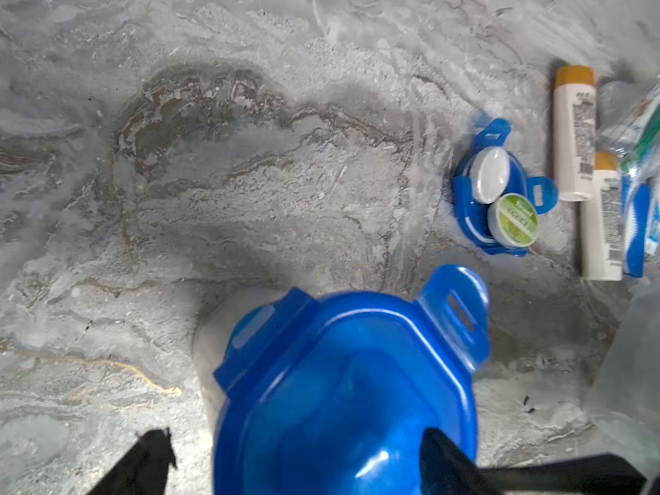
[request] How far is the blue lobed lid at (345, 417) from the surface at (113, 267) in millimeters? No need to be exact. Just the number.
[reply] 166
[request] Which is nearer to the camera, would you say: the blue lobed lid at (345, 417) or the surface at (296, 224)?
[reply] blue lobed lid at (345, 417)
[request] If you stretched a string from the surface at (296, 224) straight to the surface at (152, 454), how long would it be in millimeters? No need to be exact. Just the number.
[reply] 182
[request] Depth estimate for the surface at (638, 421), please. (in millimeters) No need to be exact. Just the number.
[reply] 420
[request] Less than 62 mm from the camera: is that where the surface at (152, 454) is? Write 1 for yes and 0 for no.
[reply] 0
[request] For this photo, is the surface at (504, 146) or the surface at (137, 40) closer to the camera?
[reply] surface at (137, 40)
